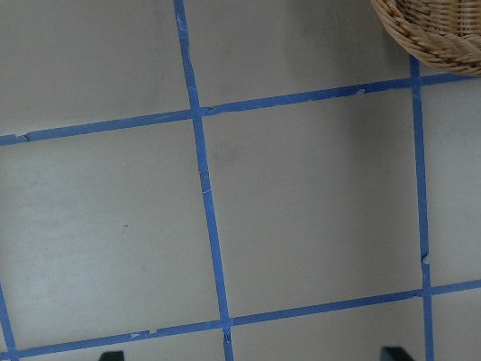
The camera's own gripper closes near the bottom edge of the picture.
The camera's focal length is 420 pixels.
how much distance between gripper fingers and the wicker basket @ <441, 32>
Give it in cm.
around 41.3 centimeters
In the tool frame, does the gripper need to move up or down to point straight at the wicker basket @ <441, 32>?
up
